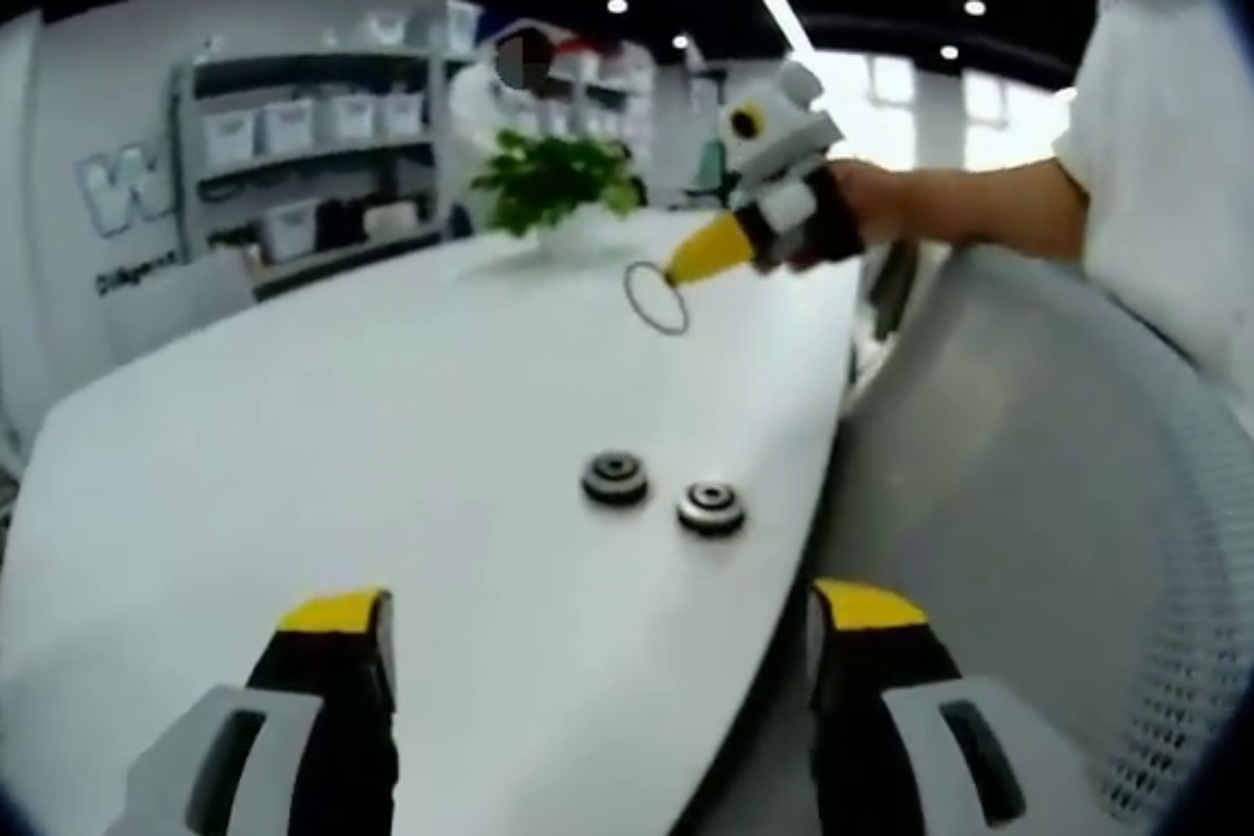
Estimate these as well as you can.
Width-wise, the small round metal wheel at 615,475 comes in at 1.6 in.
